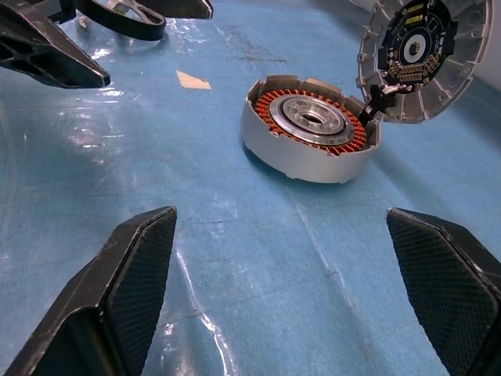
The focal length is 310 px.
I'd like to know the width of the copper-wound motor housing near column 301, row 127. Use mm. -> 97
